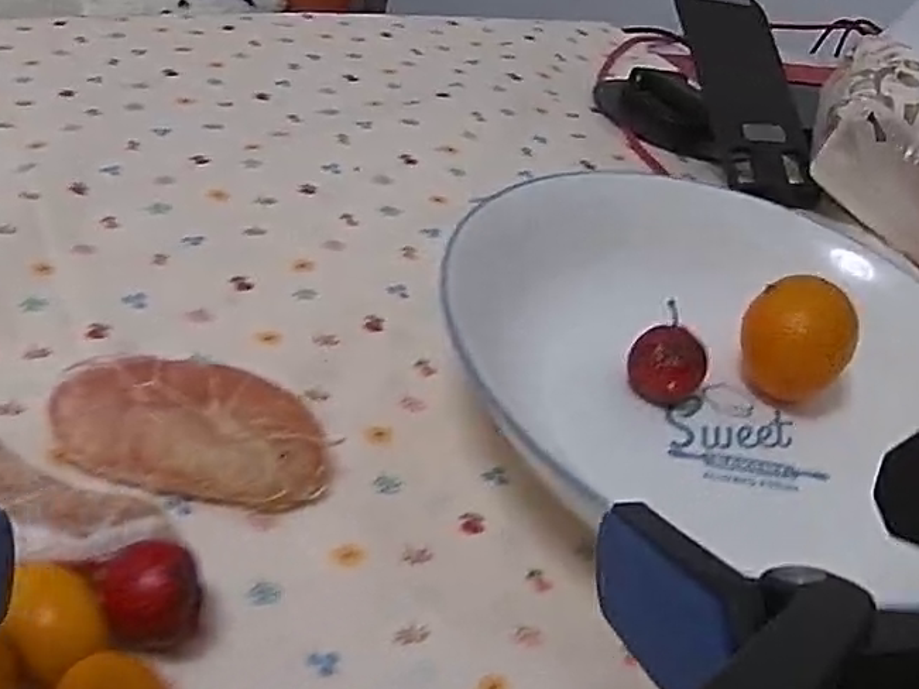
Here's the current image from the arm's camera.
Grasp planning: width of the small red fruit at (151, 590)? Answer in cm. Answer in JSON.
Answer: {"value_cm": 2.1}
closest to cam between the large orange at (802, 328) and the small red fruit at (151, 590)? Answer in JSON.
Answer: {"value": "small red fruit"}
